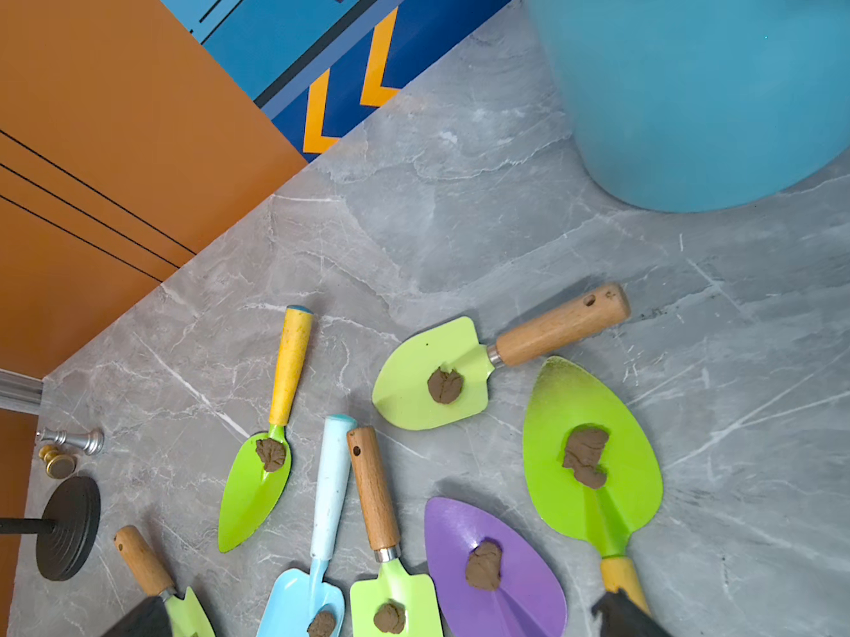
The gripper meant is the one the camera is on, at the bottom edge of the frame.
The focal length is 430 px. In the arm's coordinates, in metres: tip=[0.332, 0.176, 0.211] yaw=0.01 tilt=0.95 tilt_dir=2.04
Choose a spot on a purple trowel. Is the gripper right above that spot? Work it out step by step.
Purple trowel: at (496, 597)
Where the gripper would land: (565, 577)
Gap right in the image: about -0.041 m
Gap up in the image: about -0.012 m
Image right, in the arm's axes = (cos(yaw), sin(yaw)) = (cos(0.01), sin(0.01)) = (1.000, 0.010)
Image up, in the arm's axes = (-sin(yaw), cos(yaw)) = (-0.010, 1.000)
Move = gap right * image right + gap up * image up = -0.041 * (1.000, 0.010) + (-0.012) * (-0.010, 1.000) = (-0.041, -0.012) m
New position = tip + move = (0.332, 0.176) + (-0.041, -0.012) = (0.291, 0.164) m
Distance to move = sqrt((-0.041)^2 + (-0.012)^2) = 0.043 m
Lined up (within 0.02 m)? 0.043 >= 0.02, so no
